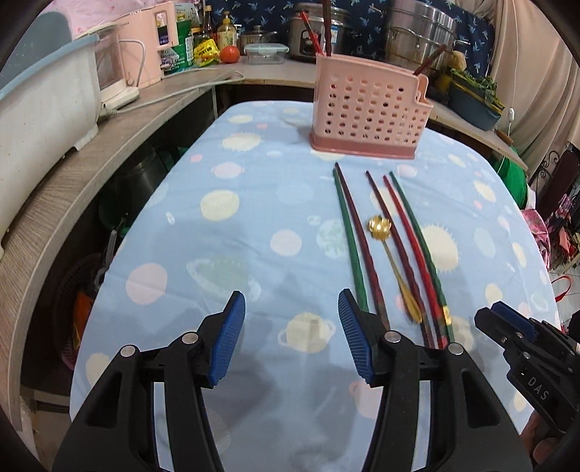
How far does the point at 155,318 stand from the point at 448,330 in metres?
0.270

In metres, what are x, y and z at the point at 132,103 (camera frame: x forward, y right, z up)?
(0.326, -0.338, 0.284)

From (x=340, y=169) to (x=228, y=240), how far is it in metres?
0.176

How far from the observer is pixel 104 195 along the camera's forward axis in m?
0.416

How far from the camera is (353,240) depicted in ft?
0.720

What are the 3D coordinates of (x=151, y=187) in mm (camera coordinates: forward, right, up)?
(441, -324, 113)

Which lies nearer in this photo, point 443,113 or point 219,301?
point 219,301

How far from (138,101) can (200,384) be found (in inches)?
20.56

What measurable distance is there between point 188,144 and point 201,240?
53.6 cm

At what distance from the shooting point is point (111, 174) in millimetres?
202

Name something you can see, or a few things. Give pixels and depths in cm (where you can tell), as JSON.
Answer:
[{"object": "tomato", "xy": [230, 54], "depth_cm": 59.2}, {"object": "white-and-blue tub", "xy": [39, 101]}, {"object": "pink kettle", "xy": [144, 54]}]

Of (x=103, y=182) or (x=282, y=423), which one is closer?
(x=282, y=423)

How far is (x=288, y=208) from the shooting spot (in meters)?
0.246

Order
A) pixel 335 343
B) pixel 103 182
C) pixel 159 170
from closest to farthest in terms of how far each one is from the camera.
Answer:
pixel 335 343
pixel 103 182
pixel 159 170

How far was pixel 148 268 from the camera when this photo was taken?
191 mm

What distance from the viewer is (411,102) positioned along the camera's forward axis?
248mm

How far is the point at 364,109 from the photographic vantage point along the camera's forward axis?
264mm

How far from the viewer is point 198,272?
0.635 feet
